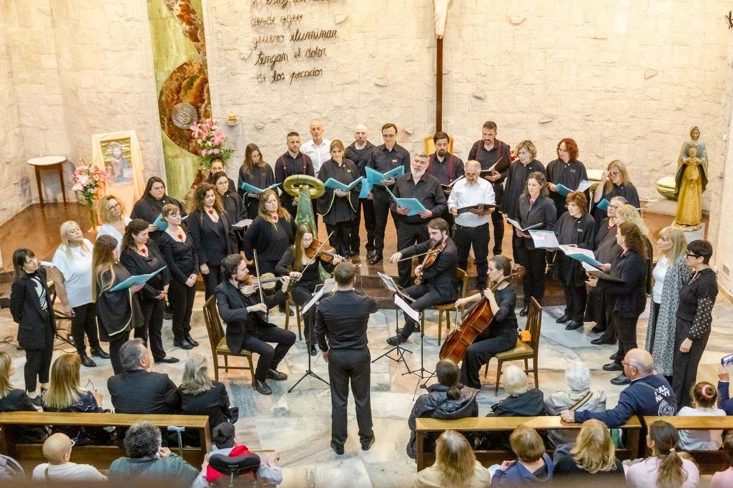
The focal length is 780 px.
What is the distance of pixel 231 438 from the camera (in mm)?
4558

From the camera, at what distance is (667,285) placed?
615 cm

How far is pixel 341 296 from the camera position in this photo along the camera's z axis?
5471mm

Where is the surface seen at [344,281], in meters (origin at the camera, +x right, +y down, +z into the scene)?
(-0.15, 0.27, 5.46)

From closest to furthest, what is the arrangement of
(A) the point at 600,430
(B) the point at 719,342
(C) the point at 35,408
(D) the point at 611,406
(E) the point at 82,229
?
(A) the point at 600,430
(C) the point at 35,408
(D) the point at 611,406
(B) the point at 719,342
(E) the point at 82,229

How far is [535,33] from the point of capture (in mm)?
11139

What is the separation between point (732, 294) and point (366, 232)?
438cm

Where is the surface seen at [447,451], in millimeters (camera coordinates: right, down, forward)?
(426, 1089, 4097)

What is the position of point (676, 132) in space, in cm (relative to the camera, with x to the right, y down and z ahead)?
(442, -159, 1117)

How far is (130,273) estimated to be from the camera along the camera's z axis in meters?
6.76

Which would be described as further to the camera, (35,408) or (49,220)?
(49,220)

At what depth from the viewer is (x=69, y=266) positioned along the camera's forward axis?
272 inches

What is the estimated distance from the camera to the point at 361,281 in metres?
8.80

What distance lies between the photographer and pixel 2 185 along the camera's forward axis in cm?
1130

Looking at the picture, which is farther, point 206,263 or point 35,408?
point 206,263

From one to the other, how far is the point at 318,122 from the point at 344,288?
13.4 feet

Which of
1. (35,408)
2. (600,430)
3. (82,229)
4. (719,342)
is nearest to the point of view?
(600,430)

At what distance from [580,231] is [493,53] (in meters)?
4.59

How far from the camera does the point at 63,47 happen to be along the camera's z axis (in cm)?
1133

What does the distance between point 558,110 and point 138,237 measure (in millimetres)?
6936

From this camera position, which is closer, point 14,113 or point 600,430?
point 600,430

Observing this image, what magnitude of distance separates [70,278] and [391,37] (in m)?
6.20

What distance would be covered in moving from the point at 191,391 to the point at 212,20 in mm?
7159
